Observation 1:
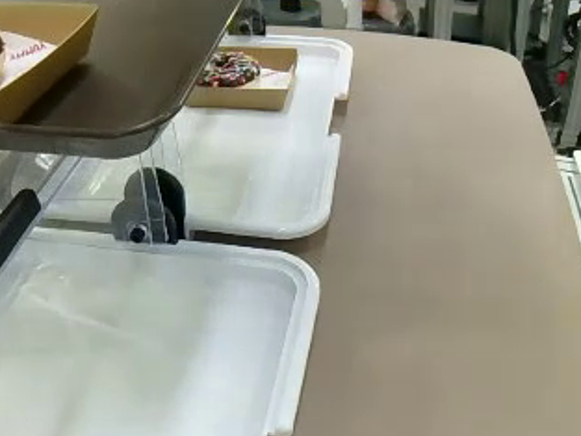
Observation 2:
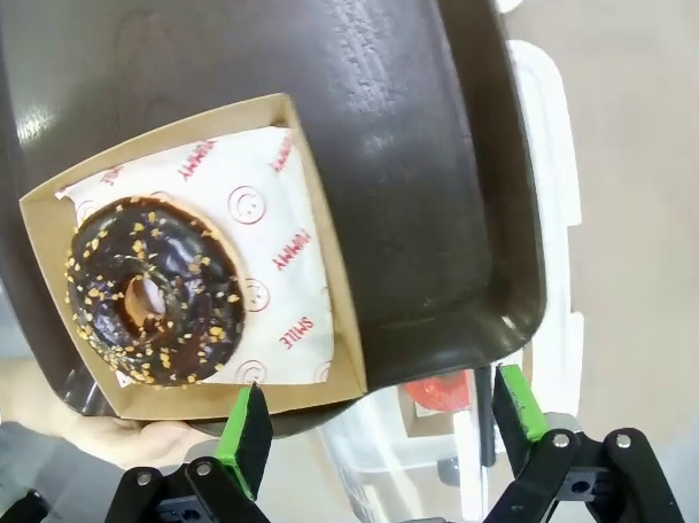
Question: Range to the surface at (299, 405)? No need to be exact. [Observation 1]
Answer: about 47 cm

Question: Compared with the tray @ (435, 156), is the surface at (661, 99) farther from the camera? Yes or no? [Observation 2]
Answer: yes

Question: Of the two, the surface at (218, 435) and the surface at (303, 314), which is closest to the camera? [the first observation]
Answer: the surface at (218, 435)

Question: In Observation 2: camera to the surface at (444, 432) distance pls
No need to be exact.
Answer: about 46 cm

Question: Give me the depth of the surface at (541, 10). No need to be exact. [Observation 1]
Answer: about 279 cm

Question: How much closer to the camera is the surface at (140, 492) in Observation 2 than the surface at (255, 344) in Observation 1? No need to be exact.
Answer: 43 cm

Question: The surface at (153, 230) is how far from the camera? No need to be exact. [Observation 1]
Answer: about 55 cm

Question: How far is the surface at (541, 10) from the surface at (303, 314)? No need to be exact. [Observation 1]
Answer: about 274 cm

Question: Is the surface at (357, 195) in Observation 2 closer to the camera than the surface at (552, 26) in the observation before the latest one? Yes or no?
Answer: yes

